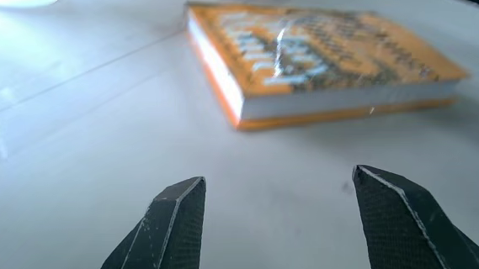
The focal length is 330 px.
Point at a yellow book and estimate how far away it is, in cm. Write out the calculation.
Position in the image: (317, 57)
Endpoints: (203, 65), (466, 77)
Apparent span = sqrt((466 - 203)^2 + (77 - 65)^2) = 263 px
True span ≈ 23.9 cm
Depth = focal length * true span / apparent span = 330 * 23.9 / 263 = 30.0 cm
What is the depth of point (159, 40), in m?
0.313
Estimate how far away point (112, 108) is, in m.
0.235
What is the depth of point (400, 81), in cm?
27.1
